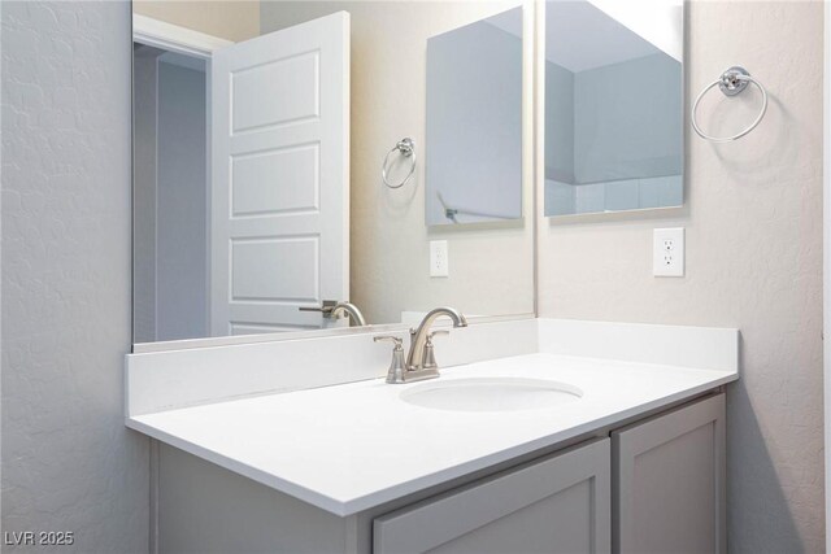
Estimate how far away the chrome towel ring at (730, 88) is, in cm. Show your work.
Edges: (699, 137), (757, 80)
Actual span ≈ 18.6 cm
Span in the image = sqrt((757 - 699)^2 + (137 - 80)^2) = 81 px
Focal length ≈ 630 px
Distance = focal length * actual span / span in the image = 630 * 18.6 / 81 = 144.7 cm
